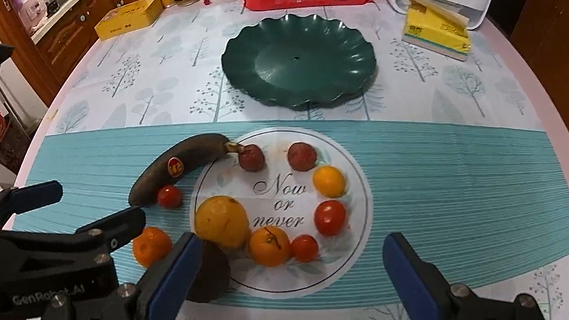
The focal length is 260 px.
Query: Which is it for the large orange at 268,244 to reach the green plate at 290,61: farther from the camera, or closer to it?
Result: Farther
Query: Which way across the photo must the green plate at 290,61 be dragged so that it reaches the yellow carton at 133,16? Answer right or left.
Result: Left
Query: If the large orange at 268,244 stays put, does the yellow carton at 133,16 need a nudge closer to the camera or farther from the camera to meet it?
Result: Closer
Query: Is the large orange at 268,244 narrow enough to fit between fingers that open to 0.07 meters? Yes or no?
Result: Yes
